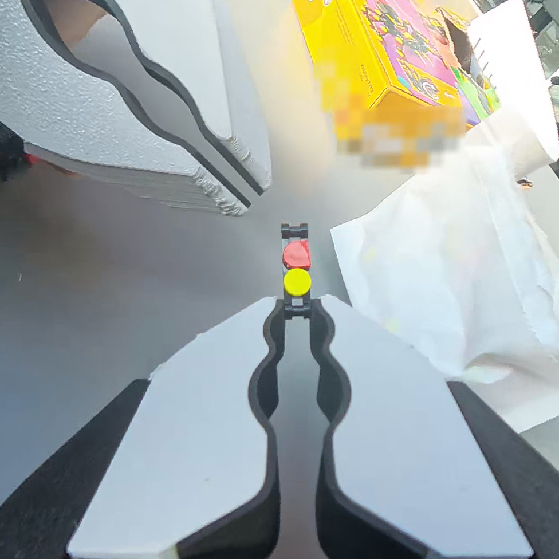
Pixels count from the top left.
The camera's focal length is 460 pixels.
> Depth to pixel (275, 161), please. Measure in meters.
0.264 meters
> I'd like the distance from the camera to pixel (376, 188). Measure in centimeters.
30.2 centimeters
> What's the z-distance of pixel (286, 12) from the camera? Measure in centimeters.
35.4 centimeters
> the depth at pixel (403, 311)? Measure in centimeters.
20.7 centimeters
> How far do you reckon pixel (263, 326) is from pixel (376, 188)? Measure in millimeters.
213 millimeters
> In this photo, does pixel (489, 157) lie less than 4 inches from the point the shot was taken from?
no
